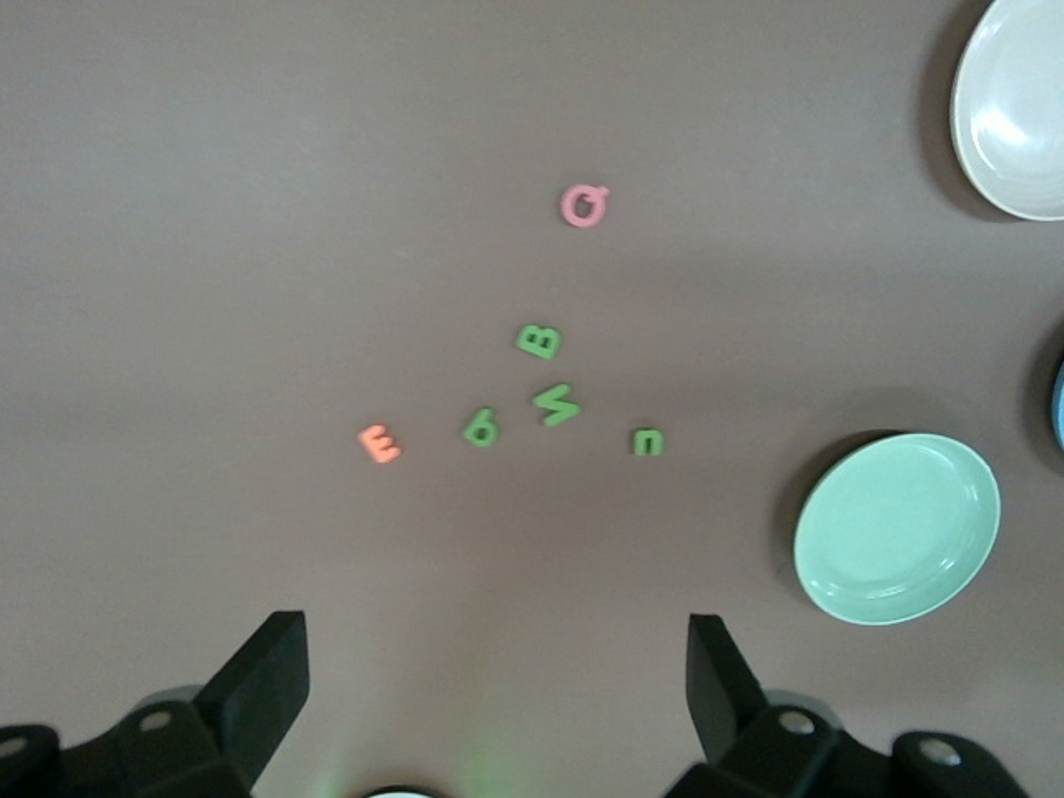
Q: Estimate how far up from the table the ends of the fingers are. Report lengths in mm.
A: 397
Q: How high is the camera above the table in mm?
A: 537
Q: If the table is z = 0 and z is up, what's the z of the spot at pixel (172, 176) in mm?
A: 0
